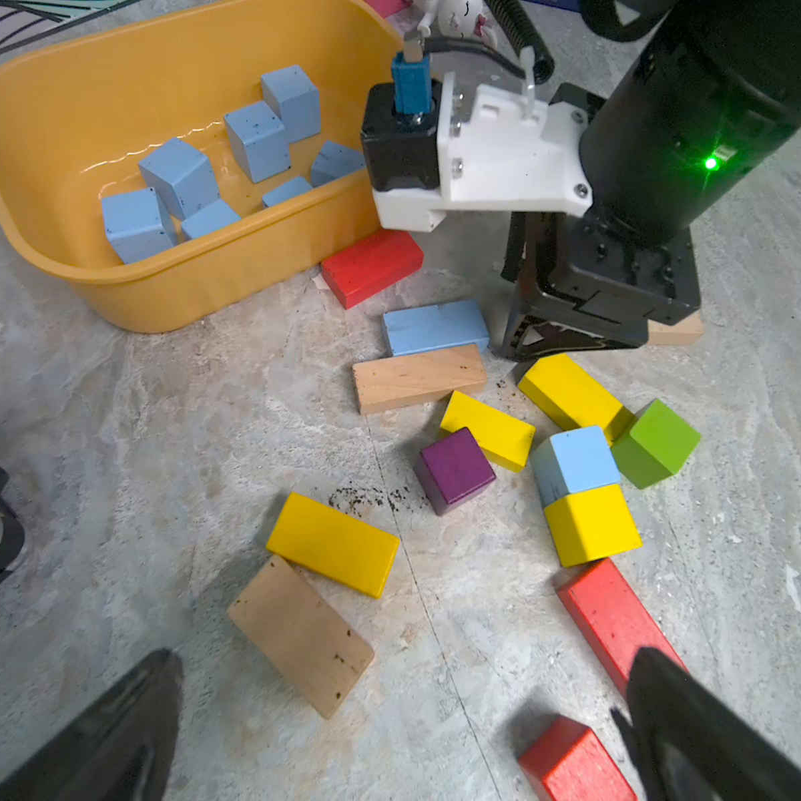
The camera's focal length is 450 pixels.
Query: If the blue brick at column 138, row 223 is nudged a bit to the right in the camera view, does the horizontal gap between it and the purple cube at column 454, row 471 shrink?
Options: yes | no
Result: yes
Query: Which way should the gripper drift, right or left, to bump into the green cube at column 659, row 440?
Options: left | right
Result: right
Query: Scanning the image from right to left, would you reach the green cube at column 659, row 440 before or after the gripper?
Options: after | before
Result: before
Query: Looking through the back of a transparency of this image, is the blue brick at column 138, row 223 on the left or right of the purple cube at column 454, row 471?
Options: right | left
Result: right
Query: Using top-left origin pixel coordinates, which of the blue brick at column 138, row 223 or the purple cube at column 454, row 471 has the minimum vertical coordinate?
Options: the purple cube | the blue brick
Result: the blue brick
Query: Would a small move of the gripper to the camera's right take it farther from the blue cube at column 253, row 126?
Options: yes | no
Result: yes
